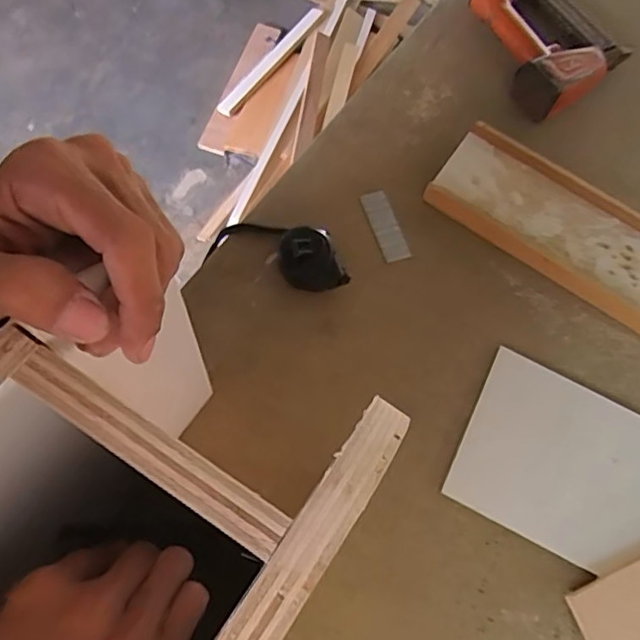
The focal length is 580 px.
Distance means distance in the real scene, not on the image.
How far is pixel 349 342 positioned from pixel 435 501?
6.55 inches

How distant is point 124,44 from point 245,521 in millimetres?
1736

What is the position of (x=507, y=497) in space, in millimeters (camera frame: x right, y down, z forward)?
(171, 162, 530)

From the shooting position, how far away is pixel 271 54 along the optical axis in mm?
1637

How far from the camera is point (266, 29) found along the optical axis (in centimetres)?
164.3

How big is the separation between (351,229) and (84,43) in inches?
57.36

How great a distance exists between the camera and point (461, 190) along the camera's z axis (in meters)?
0.62

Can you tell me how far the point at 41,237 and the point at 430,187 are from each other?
45.6cm

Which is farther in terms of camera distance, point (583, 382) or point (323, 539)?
point (583, 382)

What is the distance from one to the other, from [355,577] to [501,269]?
0.33 m

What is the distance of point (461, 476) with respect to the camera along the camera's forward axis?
1.751 feet

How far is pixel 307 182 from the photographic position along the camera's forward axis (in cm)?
65.3

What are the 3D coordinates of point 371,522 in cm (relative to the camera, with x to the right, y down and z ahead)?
(4.5, 17.4, 50.7)

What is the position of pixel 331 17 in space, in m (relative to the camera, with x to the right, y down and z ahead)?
(0.033, -0.860, 1.635)

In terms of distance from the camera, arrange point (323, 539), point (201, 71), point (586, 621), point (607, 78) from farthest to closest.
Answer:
point (201, 71) → point (607, 78) → point (586, 621) → point (323, 539)

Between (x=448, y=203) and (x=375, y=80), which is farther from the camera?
(x=375, y=80)

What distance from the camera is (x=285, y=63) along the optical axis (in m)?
1.55

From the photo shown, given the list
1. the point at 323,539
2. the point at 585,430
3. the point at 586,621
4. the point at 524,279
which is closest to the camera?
the point at 323,539

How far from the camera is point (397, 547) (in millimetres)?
507

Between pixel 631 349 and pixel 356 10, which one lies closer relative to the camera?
pixel 631 349

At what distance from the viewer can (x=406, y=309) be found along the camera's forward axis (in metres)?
0.59

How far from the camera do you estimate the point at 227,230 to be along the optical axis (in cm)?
61.7

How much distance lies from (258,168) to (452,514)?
1156 millimetres
